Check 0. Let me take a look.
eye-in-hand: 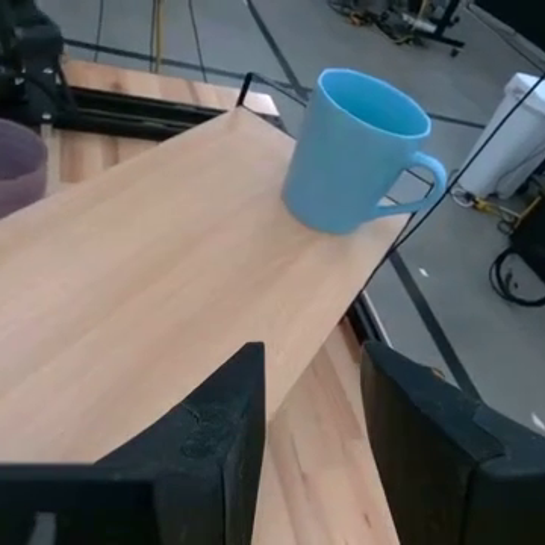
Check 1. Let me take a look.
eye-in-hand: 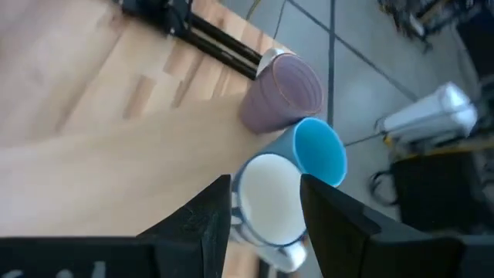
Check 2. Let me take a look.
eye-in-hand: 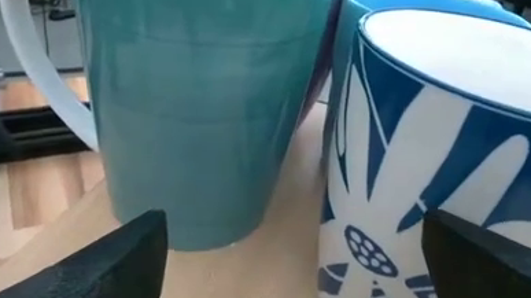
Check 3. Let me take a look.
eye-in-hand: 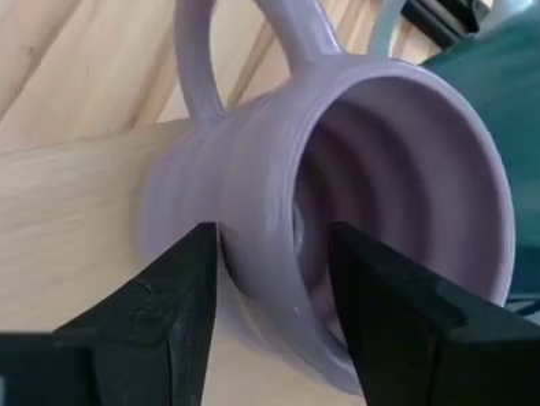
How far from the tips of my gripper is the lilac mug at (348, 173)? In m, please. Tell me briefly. 0.051 metres, roughly.
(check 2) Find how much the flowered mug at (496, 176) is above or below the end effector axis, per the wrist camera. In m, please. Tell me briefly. Looks like 0.015 metres up.
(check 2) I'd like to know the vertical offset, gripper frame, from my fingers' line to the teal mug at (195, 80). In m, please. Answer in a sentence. Go 0.025 metres up.
